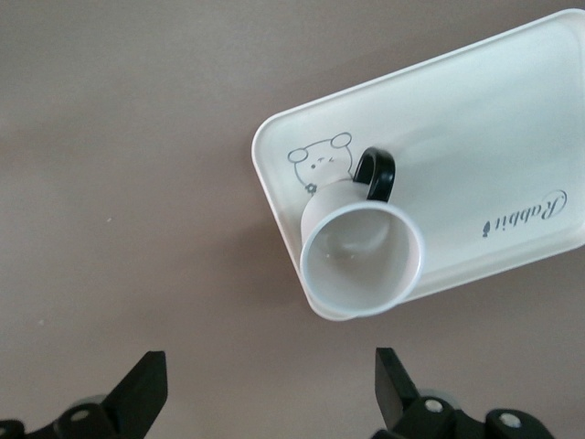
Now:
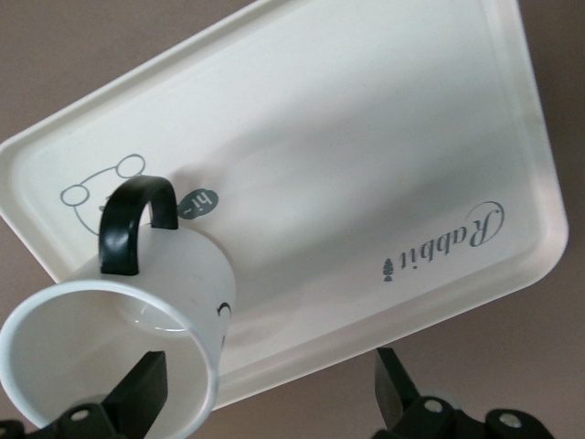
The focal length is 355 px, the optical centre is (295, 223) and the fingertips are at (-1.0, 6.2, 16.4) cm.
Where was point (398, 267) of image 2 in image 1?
[493, 228]
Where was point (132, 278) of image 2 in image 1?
[385, 202]
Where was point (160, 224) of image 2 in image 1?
[361, 180]
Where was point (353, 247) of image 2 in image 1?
[468, 210]
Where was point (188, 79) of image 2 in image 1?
[395, 89]
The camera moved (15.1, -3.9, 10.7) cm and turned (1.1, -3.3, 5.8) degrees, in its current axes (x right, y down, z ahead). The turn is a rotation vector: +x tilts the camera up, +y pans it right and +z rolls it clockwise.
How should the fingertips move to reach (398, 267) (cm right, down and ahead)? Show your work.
In image 1: (493, 228)
Lens distortion: small
Without the rotation = (493, 228) rotated by (-1.1, 3.3, -5.8) degrees = (520, 213)
Disparity in x = 520 − 398 = 122 px
Pixels from centre = 520 − 295 = 225 px
Depth = (focal length × move right − pixels from centre × move ahead) ÷ disparity = (355 × 15.1 − 225 × 10.7) ÷ 122 = (5360.5 − 2407.5) ÷ 122 = 2953 ÷ 122 = 24.2 cm
Right of the camera = (x − centre x) × depth ÷ focal length = (398 − 295) × 24.2 ÷ 355 = 7.0 cm
Down from the camera = (y − centre y) × depth ÷ focal length = (267 − 223) × 24.2 ÷ 355 = 3.0 cm
From the fingertips = (right, down, depth) − fingertips = (7.0, 3.0, 24.2) − (-1.0, 6.2, 16.4) = (8.0, -3.2, 7.8) cm
Would the fingertips close on that exact spot? no
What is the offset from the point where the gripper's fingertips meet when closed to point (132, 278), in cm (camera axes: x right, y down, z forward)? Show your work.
In image 1: (385, 202)
Lens distortion: small
Without the rotation = (385, 202) rotated by (-1.1, 3.3, -5.8) degrees = (405, 198)
Disparity in x = 405 − 132 = 273 px
Pixels from centre = 405 − 295 = 110 px
Depth = (focal length × move right − pixels from centre × move ahead) ÷ disparity = (355 × 15.1 − 110 × 10.7) ÷ 273 = (5360.5 − 1177) ÷ 273 = 4183.5 ÷ 273 = 15.3 cm
Right of the camera = (x − centre x) × depth ÷ focal length = (132 − 295) × 15.3 ÷ 355 = -7.0 cm
Down from the camera = (y − centre y) × depth ÷ focal length = (278 − 223) × 15.3 ÷ 355 = 2.4 cm
From the fingertips = (right, down, depth) − fingertips = (-7.0, 2.4, 15.3) − (-1.0, 6.2, 16.4) = (-6.0, -3.8, -1.1) cm
Would the fingertips close on that exact spot? no
